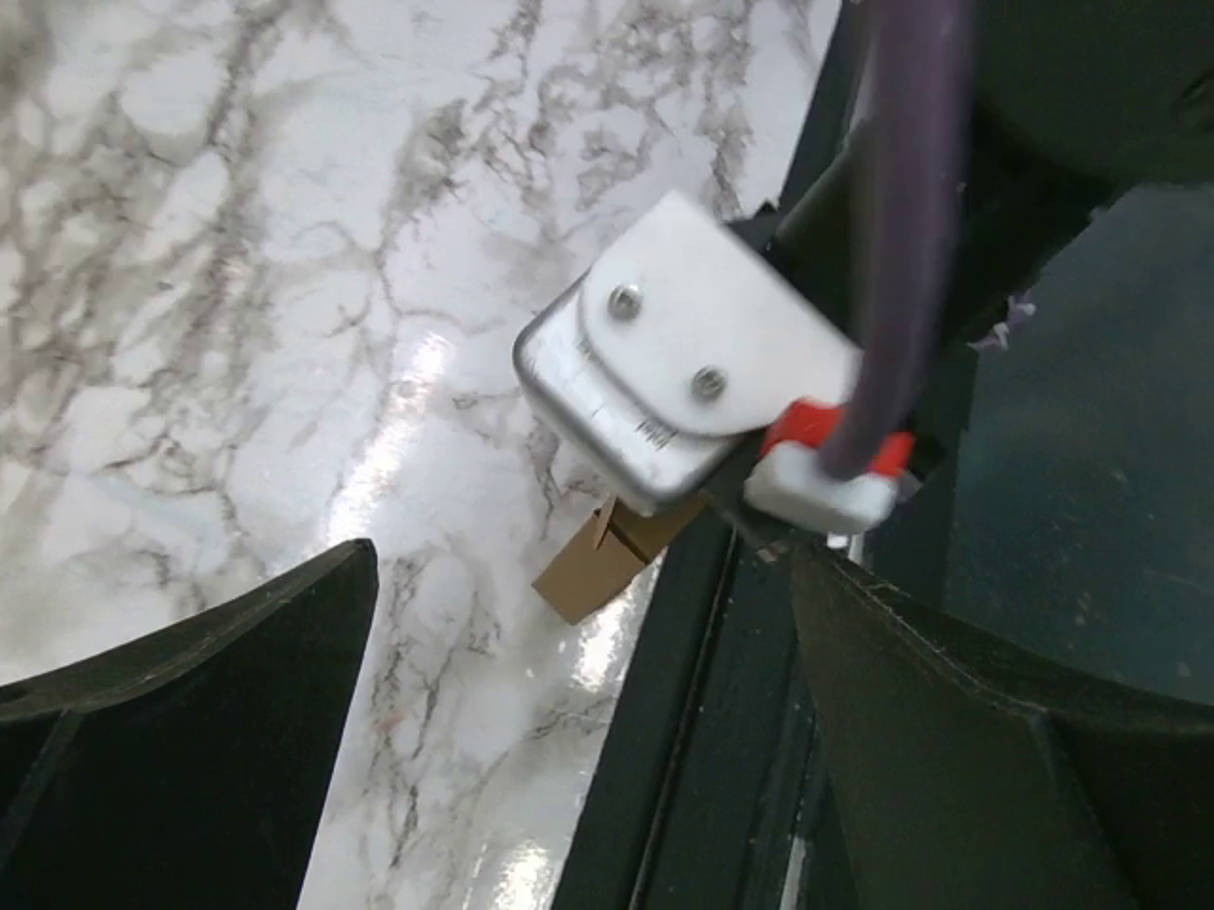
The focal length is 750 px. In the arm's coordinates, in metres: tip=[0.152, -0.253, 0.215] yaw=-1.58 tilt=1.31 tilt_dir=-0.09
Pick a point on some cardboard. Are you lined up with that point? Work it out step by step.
Cardboard: pixel (609, 550)
Going straight down, the gripper lands at: (580, 557)
Error right in the image ≈ 0.035 m
Error up in the image ≈ 0.034 m
Image right, in the arm's axes = (cos(yaw), sin(yaw)) = (cos(-1.58), sin(-1.58)) = (-0.009, -1.000)
Image up, in the arm's axes = (-sin(yaw), cos(yaw)) = (1.000, -0.009)
Move = error right · image right + error up · image up = 0.035 · (-0.009, -1.000) + 0.034 · (1.000, -0.009) = (0.034, -0.035) m
New position = tip + move = (0.152, -0.253) + (0.034, -0.035) = (0.186, -0.288) m
Length of the move = √(0.034² + (-0.035)²) = 0.049 m
Lined up (within 0.02 m)? 0.049 ≥ 0.02, so no
